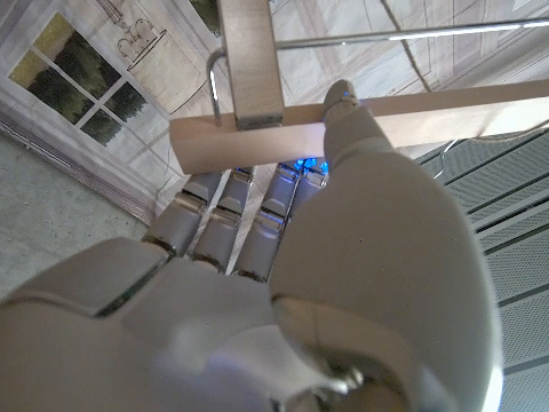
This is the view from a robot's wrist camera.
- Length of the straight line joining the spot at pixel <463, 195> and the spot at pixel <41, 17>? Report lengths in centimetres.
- ~161.0 cm
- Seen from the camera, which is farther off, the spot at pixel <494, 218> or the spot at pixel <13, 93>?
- the spot at pixel <494, 218>
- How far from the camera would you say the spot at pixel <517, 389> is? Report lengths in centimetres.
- ~96.7 cm
